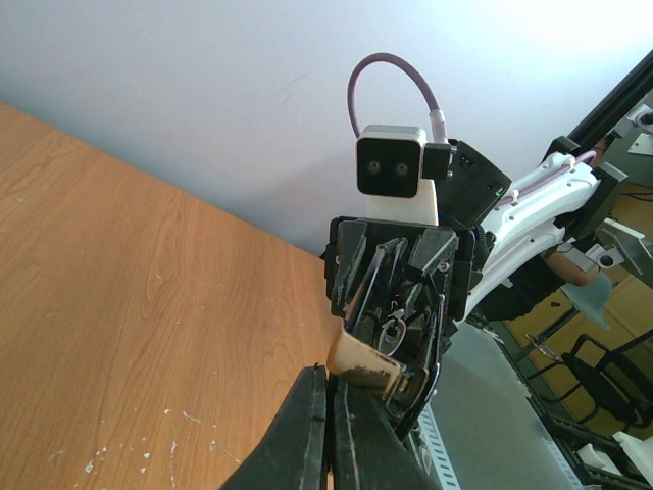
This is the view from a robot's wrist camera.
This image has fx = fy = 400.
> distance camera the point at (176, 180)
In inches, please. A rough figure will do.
About 29 inches.
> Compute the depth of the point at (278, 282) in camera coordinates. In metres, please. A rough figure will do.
About 0.66 metres.
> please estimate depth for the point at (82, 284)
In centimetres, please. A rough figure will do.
About 43 centimetres.
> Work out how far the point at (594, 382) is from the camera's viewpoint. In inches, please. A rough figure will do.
About 104 inches.
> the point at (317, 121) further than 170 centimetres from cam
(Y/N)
N.
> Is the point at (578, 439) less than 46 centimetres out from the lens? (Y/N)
N.
